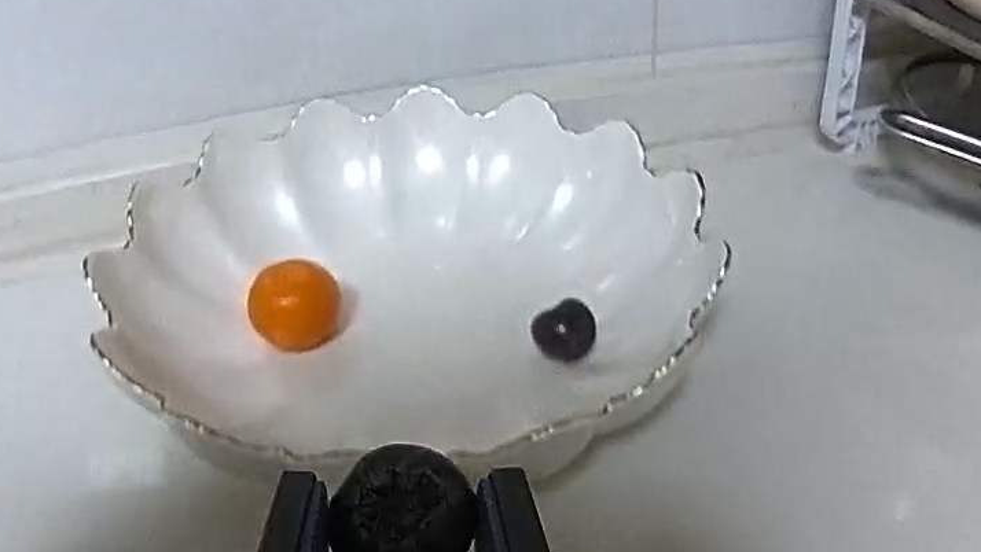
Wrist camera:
Input: Is it false that the orange fruit seen at (291, 297) sits left of the photo's centre?
Output: no
Input: If the camera's view of one object were obstructed by the other after lining them up, which would be getting obstructed, the orange fruit seen at (291, 297) or the dark blueberry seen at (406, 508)?
Output: the orange fruit
